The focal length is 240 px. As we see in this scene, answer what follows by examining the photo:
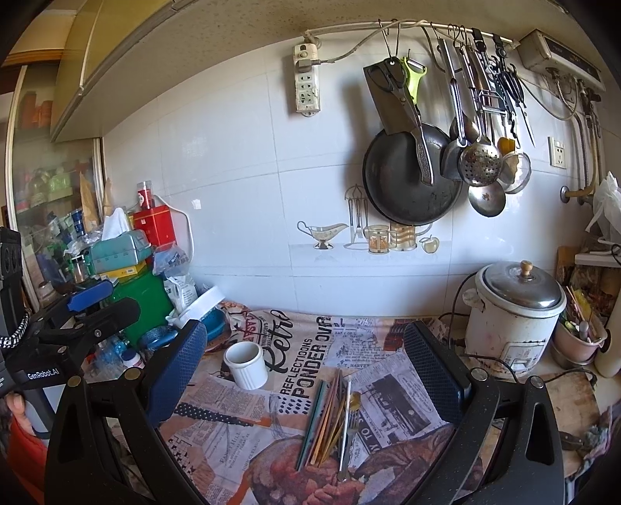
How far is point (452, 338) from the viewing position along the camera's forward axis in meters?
0.522

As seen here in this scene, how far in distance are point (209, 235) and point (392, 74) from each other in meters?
0.672

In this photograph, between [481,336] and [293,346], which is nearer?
[481,336]

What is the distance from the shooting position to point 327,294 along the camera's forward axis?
0.679 meters

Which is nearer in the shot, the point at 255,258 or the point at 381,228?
the point at 381,228

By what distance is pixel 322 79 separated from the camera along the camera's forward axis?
47.5 centimetres

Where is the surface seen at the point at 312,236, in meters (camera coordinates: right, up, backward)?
(0.024, 0.053, -0.632)

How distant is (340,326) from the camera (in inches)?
27.04

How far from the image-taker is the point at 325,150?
1.779 ft

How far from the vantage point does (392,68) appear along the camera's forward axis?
0.355 m

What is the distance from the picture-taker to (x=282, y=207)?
0.625 m

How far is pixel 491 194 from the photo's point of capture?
39.9cm

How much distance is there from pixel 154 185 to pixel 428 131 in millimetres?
860

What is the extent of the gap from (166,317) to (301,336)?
1.340 ft

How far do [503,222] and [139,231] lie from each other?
1084 mm

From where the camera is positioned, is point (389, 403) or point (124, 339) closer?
point (389, 403)

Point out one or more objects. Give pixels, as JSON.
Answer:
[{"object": "white rice cooker", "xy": [512, 310]}]

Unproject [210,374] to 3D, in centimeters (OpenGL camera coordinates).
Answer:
(-24.6, -31.4, -55.0)
